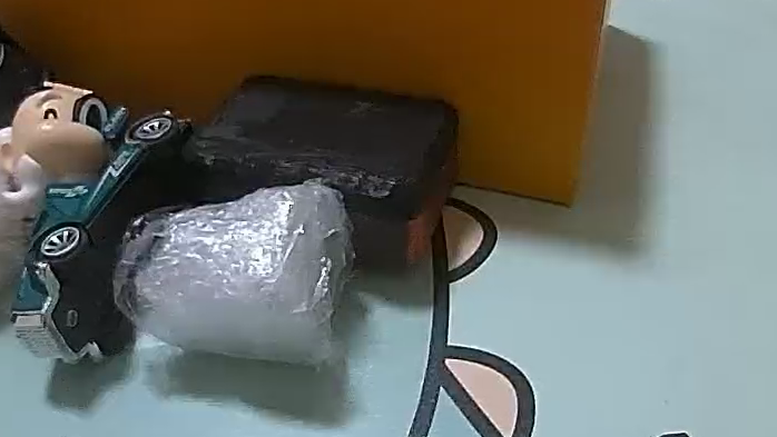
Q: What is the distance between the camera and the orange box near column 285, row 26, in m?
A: ~0.188 m
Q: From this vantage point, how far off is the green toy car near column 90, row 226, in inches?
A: ~6.1 in
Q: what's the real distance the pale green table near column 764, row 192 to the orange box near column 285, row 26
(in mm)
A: ~165 mm
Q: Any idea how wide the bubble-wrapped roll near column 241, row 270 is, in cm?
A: ~3.8 cm
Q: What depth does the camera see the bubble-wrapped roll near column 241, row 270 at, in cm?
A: ~14.8 cm
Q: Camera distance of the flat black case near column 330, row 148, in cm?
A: ~17.3 cm
